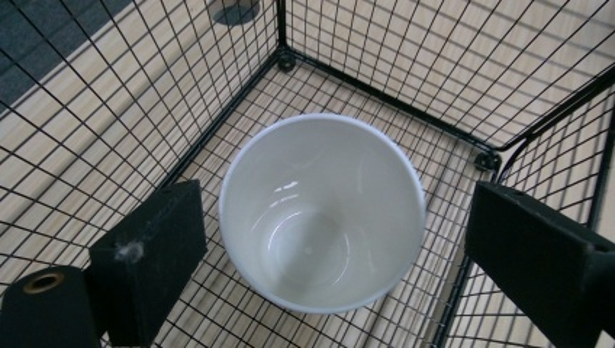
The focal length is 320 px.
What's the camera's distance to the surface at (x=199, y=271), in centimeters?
19.9 cm
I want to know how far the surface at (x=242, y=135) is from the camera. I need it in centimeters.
24.3 cm
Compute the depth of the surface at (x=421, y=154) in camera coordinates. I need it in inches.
9.6 in
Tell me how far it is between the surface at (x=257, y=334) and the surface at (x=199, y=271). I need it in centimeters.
5.2 cm
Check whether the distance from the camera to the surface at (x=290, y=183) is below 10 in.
yes
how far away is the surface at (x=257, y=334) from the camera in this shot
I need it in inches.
7.4 in
